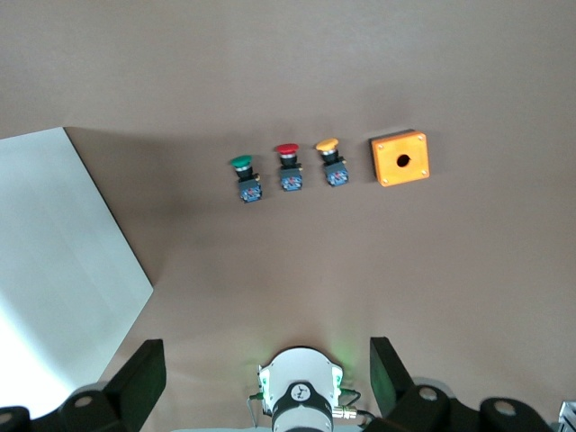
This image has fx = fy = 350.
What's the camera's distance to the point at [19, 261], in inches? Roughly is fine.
Close to 17 in.

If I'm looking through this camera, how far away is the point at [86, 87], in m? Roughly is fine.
About 0.57 m.

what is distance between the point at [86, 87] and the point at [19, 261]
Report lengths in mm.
approx 304 mm

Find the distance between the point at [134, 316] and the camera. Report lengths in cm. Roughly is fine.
62 cm, roughly.

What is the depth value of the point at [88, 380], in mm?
Roughly 478 mm from the viewpoint.

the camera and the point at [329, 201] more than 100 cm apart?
No.

